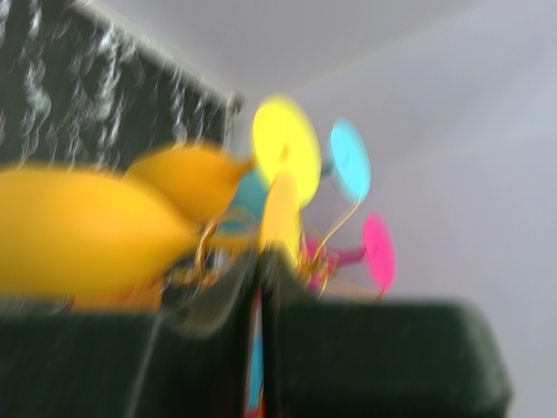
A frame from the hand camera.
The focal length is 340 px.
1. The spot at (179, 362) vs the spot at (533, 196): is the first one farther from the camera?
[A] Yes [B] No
B
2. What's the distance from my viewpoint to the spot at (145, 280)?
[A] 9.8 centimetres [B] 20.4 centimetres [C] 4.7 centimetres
B
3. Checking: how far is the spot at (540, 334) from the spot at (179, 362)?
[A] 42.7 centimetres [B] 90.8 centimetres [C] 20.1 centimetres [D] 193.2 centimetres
A
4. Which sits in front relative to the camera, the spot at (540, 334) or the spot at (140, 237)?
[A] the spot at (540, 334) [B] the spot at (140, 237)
B
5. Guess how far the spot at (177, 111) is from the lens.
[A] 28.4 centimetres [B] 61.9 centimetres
B
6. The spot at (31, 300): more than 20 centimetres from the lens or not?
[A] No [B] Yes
B
